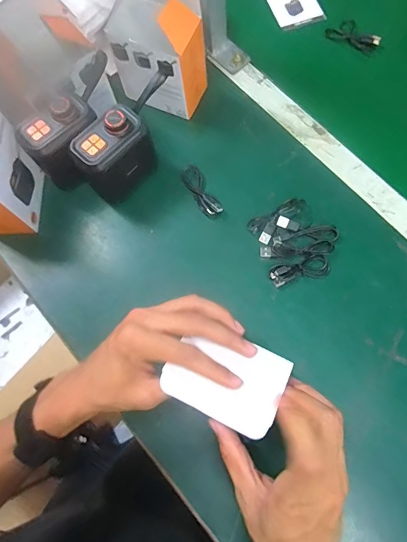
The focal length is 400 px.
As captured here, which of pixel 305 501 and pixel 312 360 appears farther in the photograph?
pixel 312 360

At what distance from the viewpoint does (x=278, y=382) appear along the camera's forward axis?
330 mm

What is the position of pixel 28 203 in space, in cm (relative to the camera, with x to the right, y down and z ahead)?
(-20.8, -8.1, 48.6)

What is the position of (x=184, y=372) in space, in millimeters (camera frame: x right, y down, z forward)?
(-15, 82, 326)

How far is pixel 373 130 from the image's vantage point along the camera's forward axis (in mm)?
822

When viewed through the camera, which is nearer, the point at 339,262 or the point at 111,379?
the point at 111,379

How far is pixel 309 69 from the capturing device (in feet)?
2.70

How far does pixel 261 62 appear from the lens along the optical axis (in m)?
0.84

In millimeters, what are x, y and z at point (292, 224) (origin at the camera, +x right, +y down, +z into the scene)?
(110, -58, 487)

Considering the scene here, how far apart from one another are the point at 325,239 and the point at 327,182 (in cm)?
8.2

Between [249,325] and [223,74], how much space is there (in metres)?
0.36

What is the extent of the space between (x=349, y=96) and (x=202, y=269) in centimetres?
58.1

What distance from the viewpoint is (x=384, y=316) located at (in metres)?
0.46

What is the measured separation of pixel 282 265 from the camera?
0.47 metres

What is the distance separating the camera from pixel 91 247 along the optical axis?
0.51 meters

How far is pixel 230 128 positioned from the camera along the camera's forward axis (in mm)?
549

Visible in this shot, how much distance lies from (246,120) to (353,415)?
402 mm

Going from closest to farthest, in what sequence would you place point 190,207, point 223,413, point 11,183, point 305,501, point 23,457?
1. point 305,501
2. point 223,413
3. point 23,457
4. point 11,183
5. point 190,207

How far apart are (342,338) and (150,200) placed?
29.1cm

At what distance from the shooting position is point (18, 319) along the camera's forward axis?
3.795 feet

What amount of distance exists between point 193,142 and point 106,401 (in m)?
0.35

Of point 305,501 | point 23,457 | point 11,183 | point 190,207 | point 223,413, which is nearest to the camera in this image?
point 305,501

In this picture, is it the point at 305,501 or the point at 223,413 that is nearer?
the point at 305,501
